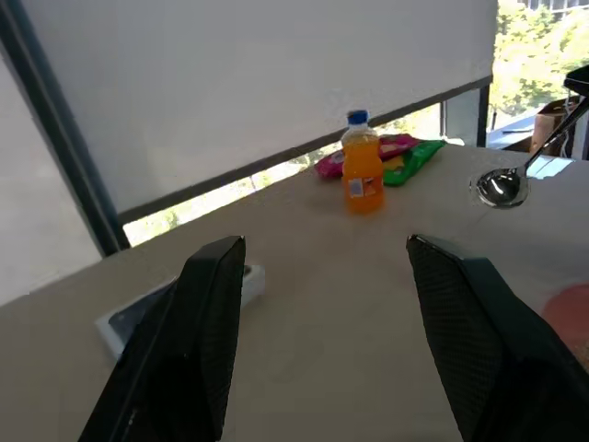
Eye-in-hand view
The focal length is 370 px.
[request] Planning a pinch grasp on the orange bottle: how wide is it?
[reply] 5.8 cm
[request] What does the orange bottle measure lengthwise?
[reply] 16.1 cm
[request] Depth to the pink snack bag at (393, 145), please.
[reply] 75.9 cm
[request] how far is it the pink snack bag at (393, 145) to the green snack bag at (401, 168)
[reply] 8.8 cm
